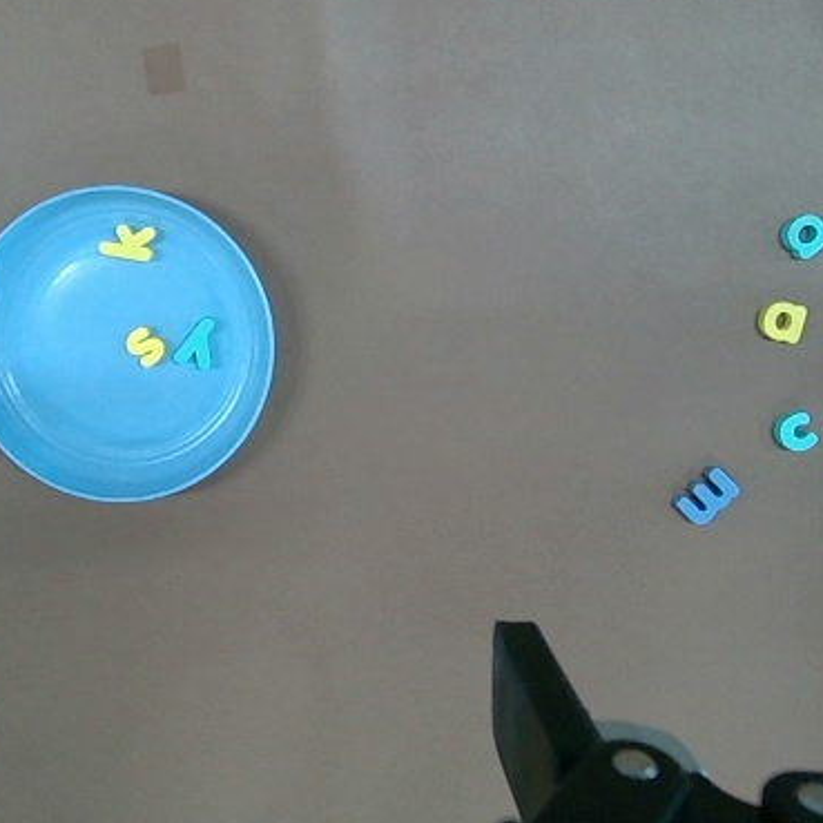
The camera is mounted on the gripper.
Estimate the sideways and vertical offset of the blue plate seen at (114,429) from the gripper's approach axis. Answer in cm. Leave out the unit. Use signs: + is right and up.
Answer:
(-10.9, -4.7)
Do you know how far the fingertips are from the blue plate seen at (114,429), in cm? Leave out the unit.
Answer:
41.3
